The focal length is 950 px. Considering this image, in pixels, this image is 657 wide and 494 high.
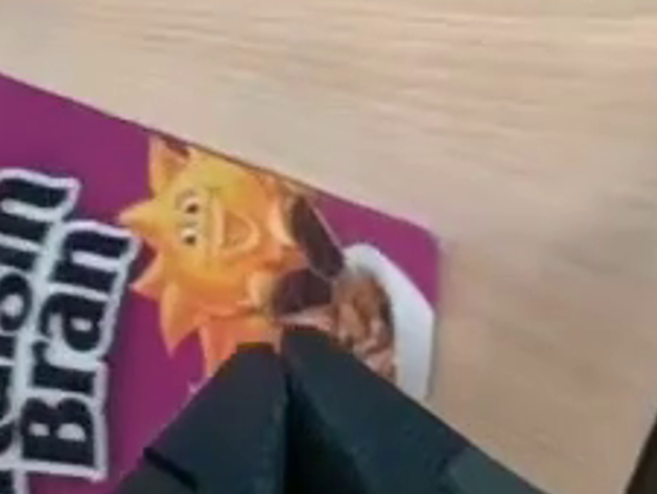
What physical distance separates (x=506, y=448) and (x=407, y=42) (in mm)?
88

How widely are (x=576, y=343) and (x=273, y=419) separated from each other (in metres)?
0.095

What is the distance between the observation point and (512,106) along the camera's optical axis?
0.607 feet

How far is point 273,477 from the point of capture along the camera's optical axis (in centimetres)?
7.4

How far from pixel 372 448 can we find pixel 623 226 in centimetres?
10.1

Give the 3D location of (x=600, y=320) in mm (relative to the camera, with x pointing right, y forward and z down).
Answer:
(44, 165, 12)

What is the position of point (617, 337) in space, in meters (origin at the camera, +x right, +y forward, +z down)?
(0.046, 0.162, 0.014)

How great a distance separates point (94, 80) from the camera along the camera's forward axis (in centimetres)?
30.7

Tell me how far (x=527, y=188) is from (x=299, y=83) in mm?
73

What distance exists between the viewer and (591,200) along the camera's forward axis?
0.170m

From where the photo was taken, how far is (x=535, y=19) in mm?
185

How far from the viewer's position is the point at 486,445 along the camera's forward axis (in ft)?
0.571

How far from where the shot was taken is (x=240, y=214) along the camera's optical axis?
14.7cm

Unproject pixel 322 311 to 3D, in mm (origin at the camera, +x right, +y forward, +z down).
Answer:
(-2, 158, 10)

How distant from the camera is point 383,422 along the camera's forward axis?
0.082 metres

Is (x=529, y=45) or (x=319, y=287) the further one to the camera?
(x=529, y=45)

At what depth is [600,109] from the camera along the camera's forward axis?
0.566 ft

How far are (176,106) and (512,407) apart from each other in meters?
0.140
